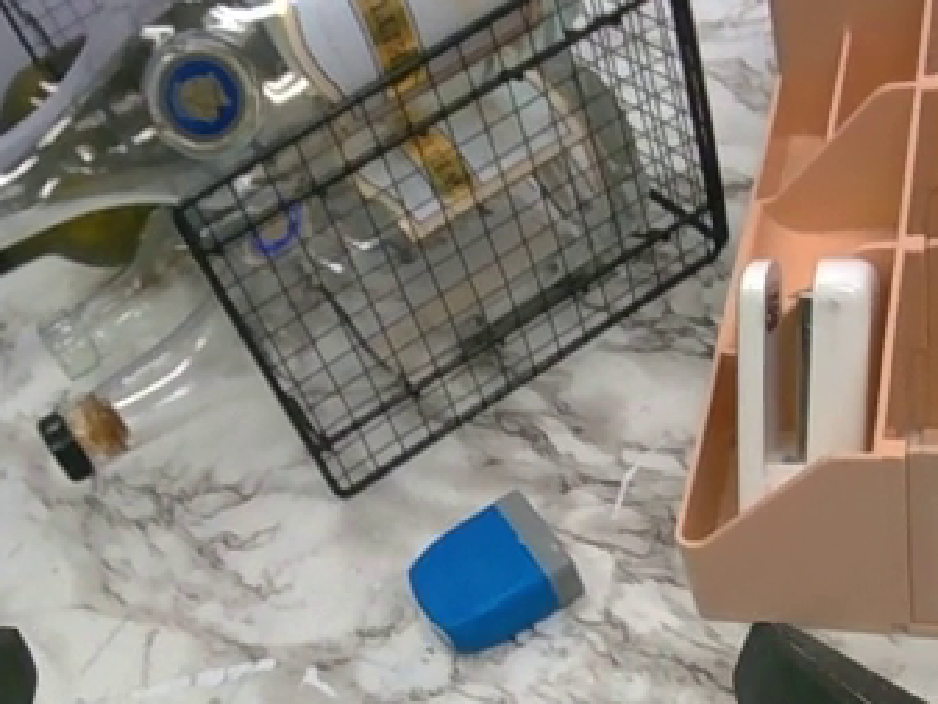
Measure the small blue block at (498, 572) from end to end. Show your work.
True size ≈ 5.1 cm
Opposite edges: (429, 616), (554, 538)
Apparent size = √((554 - 429)² + (616 - 538)²) = 147 px
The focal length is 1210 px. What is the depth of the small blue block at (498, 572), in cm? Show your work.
Distance from the camera = focal length × true size / apparent size = 1210 × 5.1 / 147 = 42.0 cm
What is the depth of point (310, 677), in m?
0.442
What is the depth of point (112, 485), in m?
0.543
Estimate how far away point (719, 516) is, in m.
0.409
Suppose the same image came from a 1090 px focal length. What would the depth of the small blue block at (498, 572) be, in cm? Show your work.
Distance from the camera = focal length × true size / apparent size = 1090 × 5.1 / 147 = 37.8 cm
